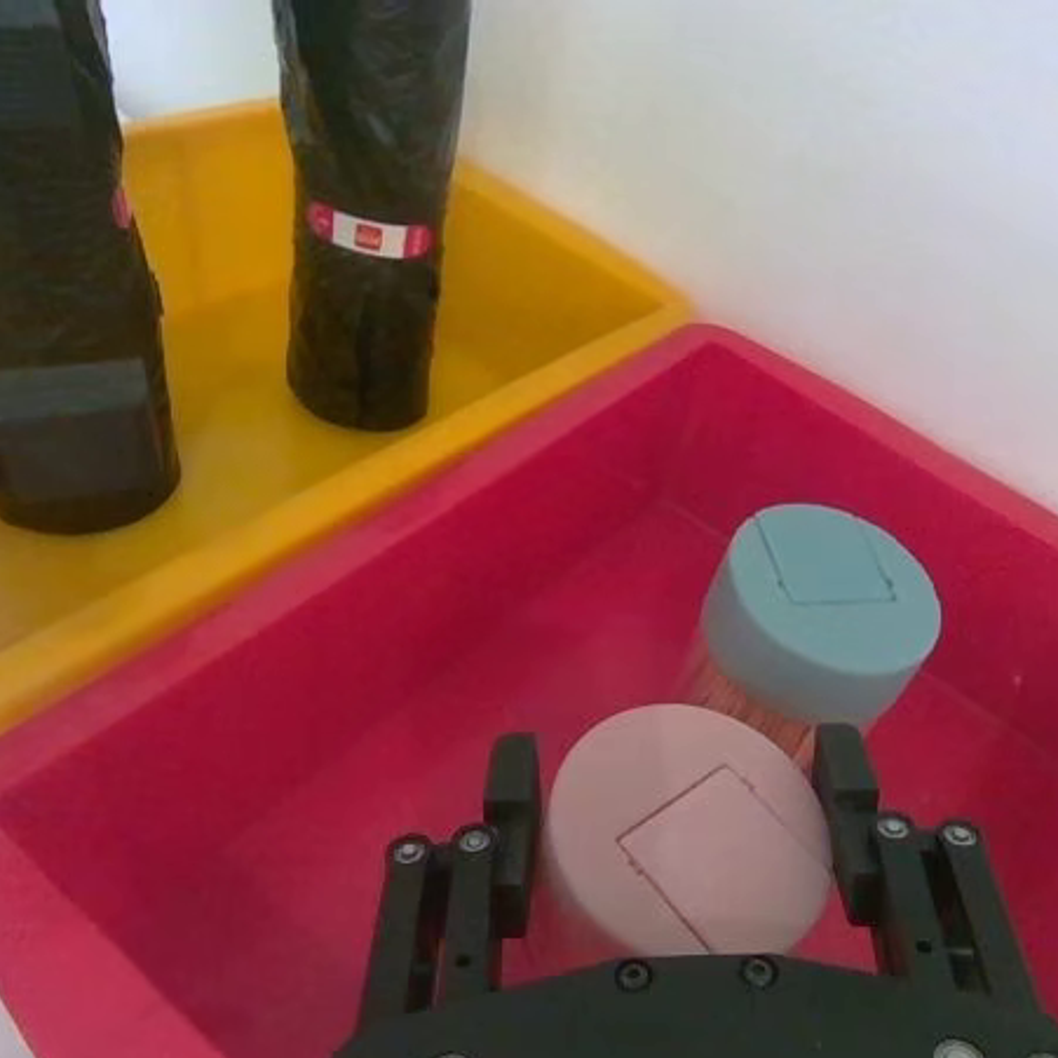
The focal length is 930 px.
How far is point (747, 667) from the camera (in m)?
0.188
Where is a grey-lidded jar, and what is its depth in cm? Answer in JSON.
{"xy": [822, 615], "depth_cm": 18.5}
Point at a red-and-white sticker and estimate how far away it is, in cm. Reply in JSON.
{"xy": [364, 228], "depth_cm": 25.3}
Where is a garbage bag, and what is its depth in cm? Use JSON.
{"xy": [22, 224], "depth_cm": 19.0}
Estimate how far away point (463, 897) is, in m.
0.120
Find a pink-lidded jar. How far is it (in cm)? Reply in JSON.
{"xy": [669, 848], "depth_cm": 13.6}
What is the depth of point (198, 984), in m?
0.186
